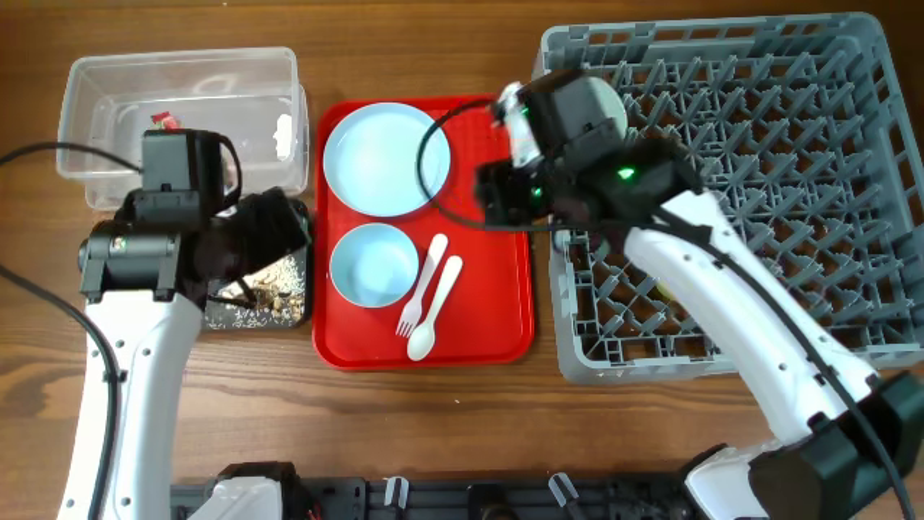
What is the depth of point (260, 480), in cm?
67.0
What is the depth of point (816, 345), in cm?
42.2
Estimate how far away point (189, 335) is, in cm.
46.8
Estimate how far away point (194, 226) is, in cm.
47.7
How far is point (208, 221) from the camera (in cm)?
55.6
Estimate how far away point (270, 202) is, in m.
0.660
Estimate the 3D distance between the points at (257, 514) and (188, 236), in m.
0.305
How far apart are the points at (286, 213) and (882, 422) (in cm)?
52.7
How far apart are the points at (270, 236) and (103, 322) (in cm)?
21.6
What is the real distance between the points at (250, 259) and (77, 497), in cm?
26.9
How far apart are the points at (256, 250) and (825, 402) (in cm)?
48.7
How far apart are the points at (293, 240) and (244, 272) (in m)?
0.056
